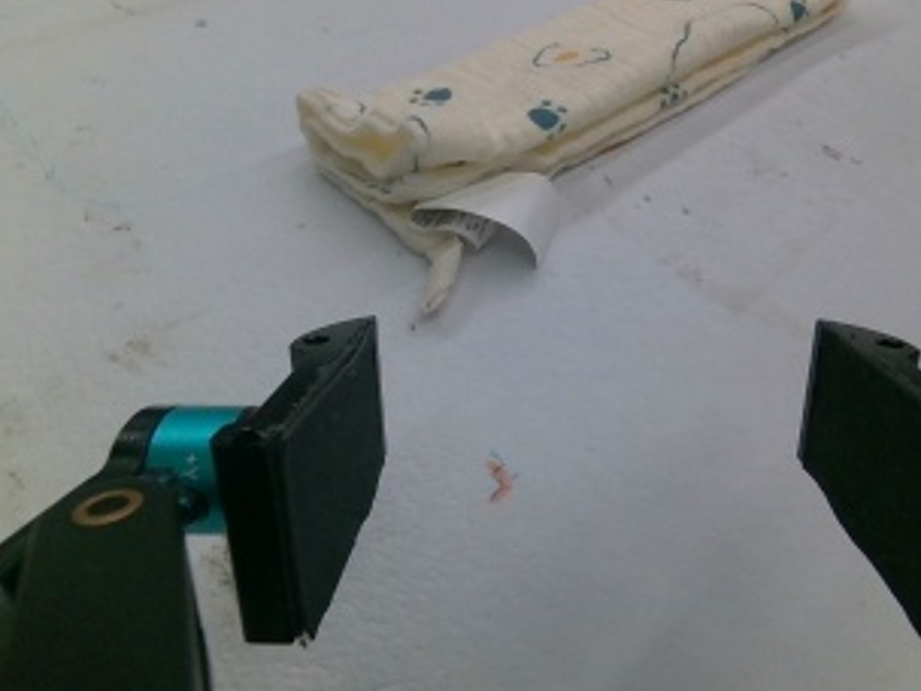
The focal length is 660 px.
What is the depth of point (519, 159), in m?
0.212
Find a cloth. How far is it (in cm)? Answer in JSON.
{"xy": [558, 95], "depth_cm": 22.6}
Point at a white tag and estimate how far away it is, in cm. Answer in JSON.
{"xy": [513, 201], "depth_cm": 20.3}
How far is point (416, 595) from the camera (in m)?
0.143
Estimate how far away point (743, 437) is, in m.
0.172
